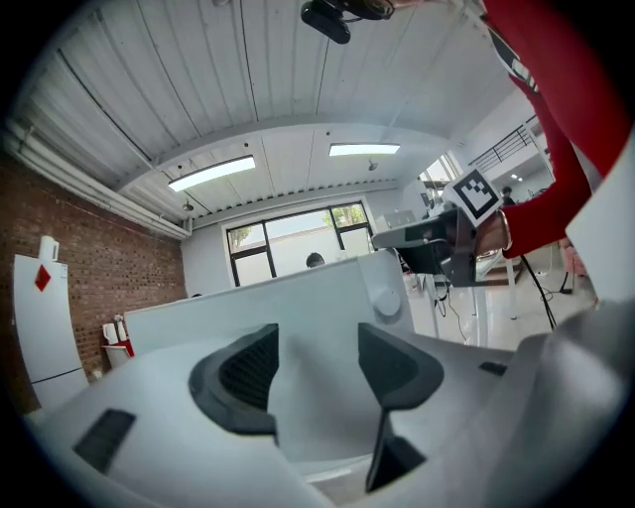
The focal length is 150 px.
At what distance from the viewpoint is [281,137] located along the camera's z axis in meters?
1.676

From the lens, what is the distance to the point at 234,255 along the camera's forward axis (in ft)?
10.187

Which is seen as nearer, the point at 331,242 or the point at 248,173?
the point at 248,173

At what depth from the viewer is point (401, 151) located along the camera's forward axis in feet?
7.897

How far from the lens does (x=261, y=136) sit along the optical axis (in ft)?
4.526

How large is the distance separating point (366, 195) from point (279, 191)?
83.75 inches

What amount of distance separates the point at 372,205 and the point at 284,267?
2605mm

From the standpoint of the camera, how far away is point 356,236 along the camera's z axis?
3610 millimetres

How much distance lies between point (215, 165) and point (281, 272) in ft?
7.730

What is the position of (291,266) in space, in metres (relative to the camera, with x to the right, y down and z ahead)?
(-0.599, 0.298, 3.261)

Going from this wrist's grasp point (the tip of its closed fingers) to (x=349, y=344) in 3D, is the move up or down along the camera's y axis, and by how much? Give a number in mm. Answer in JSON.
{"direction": "down", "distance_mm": 76}

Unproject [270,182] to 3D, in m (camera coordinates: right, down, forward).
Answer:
(-0.889, -1.320, 2.553)

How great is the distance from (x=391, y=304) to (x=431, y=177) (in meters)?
6.425

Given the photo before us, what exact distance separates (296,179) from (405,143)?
86.39 inches

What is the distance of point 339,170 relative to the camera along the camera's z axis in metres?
2.760

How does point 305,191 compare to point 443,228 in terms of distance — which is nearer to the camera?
point 443,228

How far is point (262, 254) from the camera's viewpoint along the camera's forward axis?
3221mm

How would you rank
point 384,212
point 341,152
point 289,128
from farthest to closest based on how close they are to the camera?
1. point 384,212
2. point 341,152
3. point 289,128

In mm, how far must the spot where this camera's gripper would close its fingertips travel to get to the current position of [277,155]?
2489

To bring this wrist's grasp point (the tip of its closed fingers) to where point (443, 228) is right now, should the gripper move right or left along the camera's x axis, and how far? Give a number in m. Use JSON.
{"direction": "right", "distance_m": 0.162}

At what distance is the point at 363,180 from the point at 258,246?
295.5 cm

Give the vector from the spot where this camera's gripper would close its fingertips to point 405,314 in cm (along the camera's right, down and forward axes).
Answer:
(12.2, 3.8, 8.6)

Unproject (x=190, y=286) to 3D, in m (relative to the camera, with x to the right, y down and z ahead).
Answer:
(-2.720, 0.713, 2.590)

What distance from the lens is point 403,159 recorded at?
2.683 meters

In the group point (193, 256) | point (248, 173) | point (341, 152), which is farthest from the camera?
point (193, 256)

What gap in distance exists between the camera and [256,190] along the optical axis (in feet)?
8.785

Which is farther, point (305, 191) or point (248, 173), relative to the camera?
point (305, 191)
